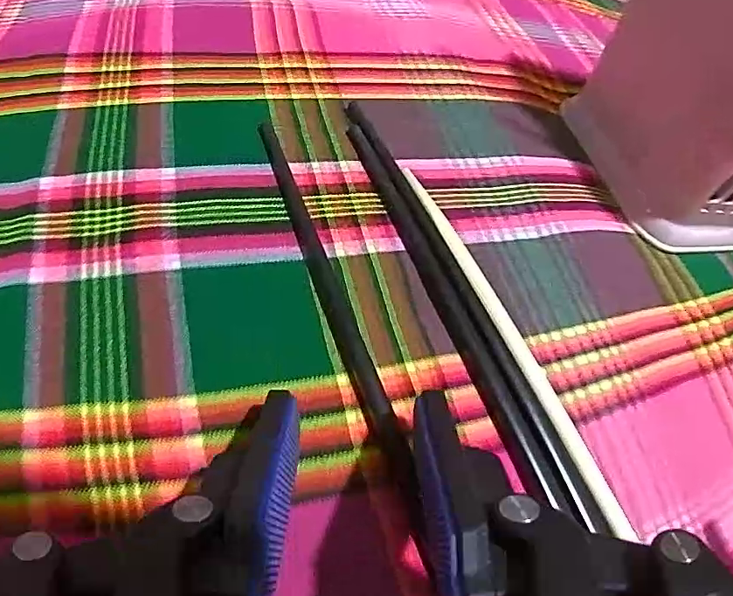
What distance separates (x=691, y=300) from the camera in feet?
0.642

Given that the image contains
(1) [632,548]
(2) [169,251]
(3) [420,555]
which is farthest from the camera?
(2) [169,251]

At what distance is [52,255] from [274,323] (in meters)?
0.068

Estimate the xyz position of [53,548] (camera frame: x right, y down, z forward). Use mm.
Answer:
(-49, 41, 68)

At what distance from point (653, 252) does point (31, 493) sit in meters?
0.235

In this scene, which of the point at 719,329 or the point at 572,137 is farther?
the point at 572,137

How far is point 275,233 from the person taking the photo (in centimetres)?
16.0

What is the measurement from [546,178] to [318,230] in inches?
4.03

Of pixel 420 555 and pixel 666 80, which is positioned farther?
pixel 666 80

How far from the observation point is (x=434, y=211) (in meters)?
0.177

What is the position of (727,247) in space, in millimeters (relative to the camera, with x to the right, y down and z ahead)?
(182, -23, 226)

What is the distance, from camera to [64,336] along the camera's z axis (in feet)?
0.406

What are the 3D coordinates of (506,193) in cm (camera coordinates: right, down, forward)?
(5.3, -3.9, 19.7)

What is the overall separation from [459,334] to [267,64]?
135 millimetres

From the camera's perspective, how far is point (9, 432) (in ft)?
0.350

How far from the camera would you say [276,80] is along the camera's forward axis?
0.200m

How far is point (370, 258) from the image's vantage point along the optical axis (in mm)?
164

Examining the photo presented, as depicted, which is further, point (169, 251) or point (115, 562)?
point (169, 251)

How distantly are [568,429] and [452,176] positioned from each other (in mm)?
100

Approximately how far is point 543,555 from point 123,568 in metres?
0.061

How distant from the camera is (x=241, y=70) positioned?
0.198 meters

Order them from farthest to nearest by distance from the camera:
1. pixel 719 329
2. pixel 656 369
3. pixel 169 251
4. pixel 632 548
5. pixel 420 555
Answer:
1. pixel 719 329
2. pixel 656 369
3. pixel 169 251
4. pixel 420 555
5. pixel 632 548

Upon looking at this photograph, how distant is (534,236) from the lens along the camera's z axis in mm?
189
